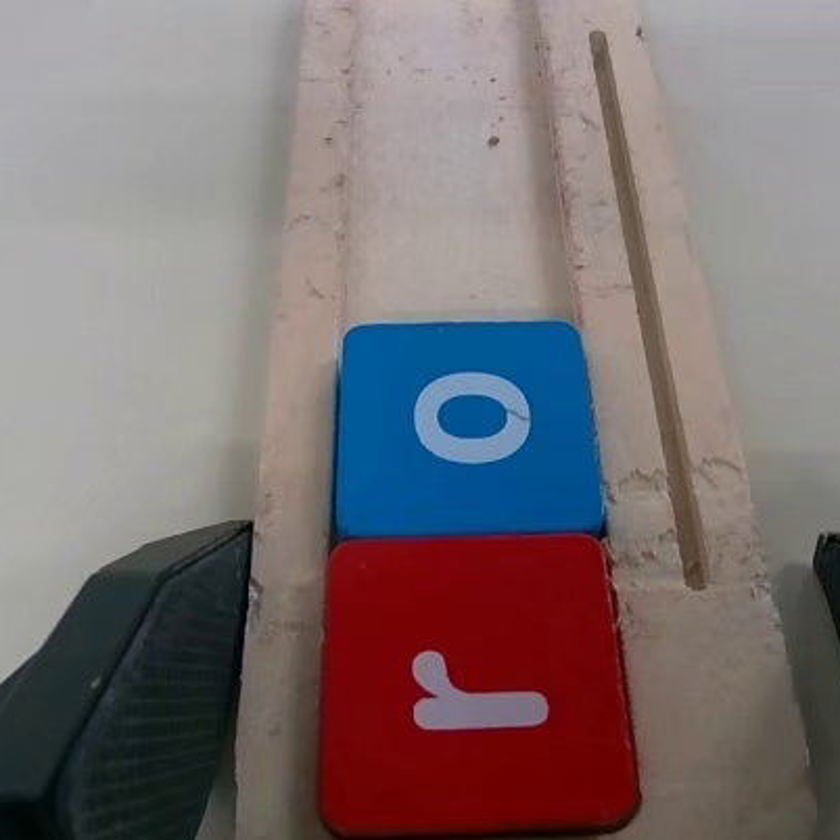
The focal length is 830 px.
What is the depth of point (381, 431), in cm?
9.6
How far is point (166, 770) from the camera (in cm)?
7.2
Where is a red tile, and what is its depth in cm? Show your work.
Position in the image: (475, 719)
Opposite edges: (322, 691), (623, 679)
Size in pixels = sqrt((623 - 322)^2 + (691 - 679)^2) = 301 px
True size: about 3.0 cm
Distance from the camera = focal length * true size / size in pixels = 830 * 3.0 / 301 = 8.3 cm
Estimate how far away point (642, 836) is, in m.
0.081
